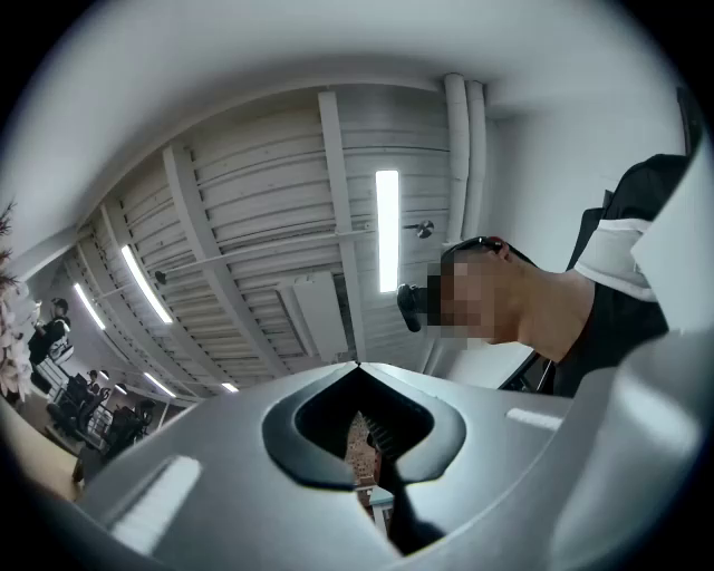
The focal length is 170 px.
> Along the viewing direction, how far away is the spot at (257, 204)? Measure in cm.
167.9
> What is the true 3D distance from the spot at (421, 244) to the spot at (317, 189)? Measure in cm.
150.5
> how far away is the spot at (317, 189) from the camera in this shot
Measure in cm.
170.0
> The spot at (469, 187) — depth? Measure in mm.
1394
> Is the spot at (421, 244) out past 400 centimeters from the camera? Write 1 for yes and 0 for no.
0
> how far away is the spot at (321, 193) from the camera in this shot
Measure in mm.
1731
